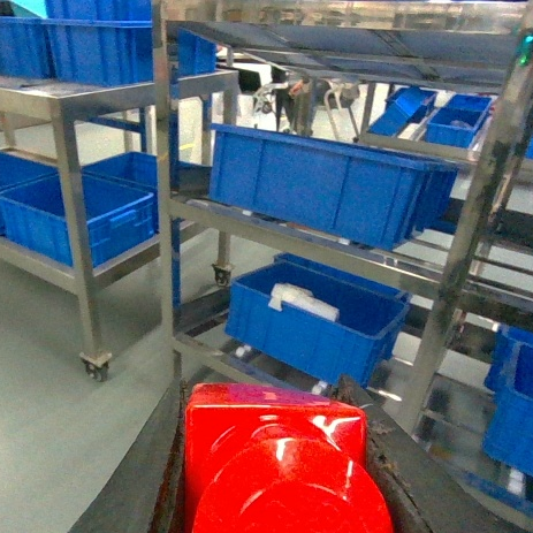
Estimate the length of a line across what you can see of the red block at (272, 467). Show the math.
Physical size: about 2.8 cm
Opposite edges: (183, 467), (366, 467)
Apparent size = 366 - 183 = 183 px
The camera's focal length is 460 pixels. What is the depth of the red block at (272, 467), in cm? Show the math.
Depth = focal length * physical size / apparent size = 460 * 2.8 / 183 = 7.0 cm
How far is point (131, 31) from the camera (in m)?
1.26
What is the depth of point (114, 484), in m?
0.07
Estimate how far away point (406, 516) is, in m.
0.07
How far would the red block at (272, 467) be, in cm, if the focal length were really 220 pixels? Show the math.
Depth = focal length * physical size / apparent size = 220 * 2.8 / 183 = 3.4 cm
